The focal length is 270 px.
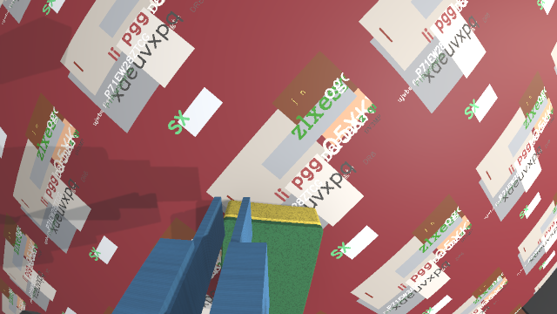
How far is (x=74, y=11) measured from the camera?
0.149 m

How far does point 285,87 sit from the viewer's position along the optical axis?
0.175 meters

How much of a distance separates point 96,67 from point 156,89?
2.14 inches

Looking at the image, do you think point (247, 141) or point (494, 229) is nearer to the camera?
point (247, 141)

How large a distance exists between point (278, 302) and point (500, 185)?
0.757ft

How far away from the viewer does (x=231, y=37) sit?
16.4 cm

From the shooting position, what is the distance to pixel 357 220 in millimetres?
205

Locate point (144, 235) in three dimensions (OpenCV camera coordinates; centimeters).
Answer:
(-11.1, 6.4, 20.3)

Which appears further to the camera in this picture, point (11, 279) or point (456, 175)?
point (11, 279)

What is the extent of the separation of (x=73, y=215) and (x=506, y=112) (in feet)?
1.315

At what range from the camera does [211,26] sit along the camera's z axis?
6.34 inches

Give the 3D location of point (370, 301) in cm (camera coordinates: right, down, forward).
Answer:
(9.0, 14.1, 23.3)

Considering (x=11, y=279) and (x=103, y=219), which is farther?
(x=11, y=279)

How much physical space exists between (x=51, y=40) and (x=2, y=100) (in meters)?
0.090

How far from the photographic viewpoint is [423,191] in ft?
0.658

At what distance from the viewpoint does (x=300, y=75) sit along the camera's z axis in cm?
17.3

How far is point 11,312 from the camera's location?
24.9 cm
